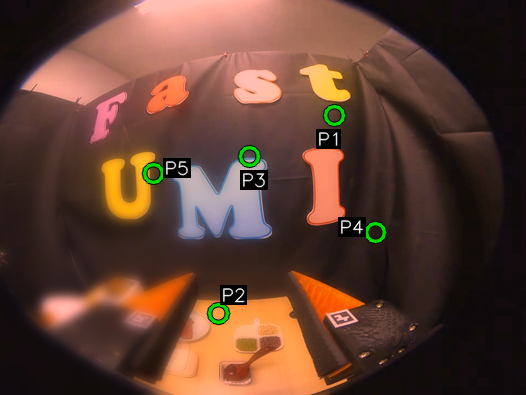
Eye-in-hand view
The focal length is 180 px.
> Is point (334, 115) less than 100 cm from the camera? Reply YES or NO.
YES
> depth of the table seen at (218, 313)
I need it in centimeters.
51.9
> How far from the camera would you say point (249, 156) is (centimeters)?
57.2
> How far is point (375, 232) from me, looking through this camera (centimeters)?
56.4
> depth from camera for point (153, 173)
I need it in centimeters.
56.3
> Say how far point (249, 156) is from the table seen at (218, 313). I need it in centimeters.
66.3
